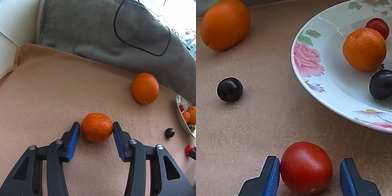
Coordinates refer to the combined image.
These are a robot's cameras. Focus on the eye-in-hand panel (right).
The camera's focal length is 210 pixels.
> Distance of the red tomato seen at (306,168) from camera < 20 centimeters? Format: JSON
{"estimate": true}
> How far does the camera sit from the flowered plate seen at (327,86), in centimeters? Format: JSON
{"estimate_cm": 14.9}
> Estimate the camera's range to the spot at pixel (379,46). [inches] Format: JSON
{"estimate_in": 6.0}
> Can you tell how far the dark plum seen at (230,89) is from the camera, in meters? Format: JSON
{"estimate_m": 0.189}
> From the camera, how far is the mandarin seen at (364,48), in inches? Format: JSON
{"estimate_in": 6.1}
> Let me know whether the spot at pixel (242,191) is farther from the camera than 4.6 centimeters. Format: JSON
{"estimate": true}
